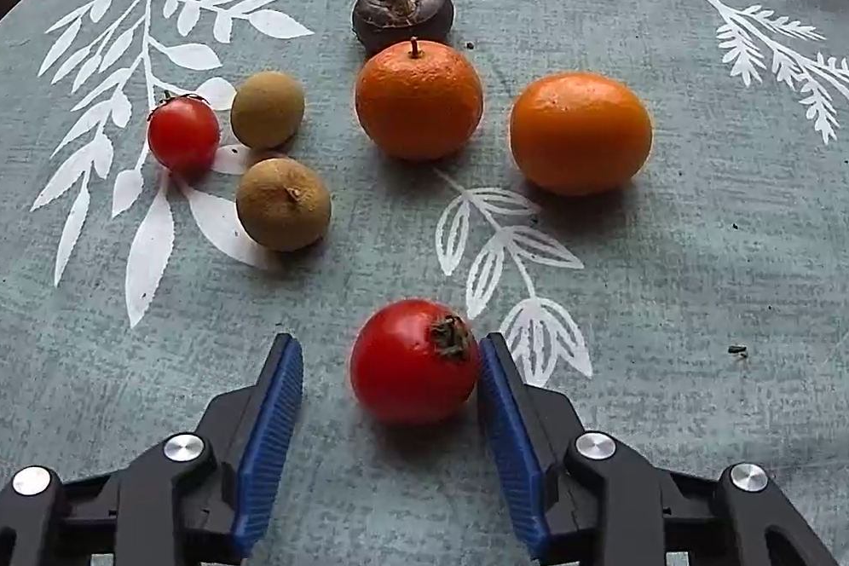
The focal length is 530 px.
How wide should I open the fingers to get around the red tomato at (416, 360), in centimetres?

I'd say 2.8 cm.

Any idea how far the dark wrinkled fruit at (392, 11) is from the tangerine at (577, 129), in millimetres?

About 97 mm.

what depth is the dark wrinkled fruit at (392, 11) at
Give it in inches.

Roughly 7.6 in.

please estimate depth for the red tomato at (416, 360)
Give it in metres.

The depth is 0.105 m.

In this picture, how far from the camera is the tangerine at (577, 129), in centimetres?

Estimated at 13.1 cm.

